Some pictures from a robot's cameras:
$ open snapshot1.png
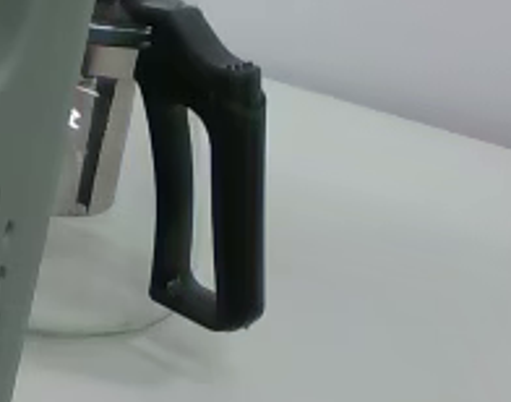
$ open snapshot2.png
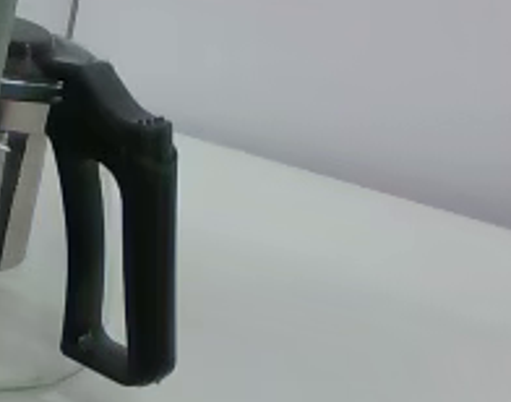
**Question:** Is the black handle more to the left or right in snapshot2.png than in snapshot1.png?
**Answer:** left

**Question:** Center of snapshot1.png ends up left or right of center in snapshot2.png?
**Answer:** left

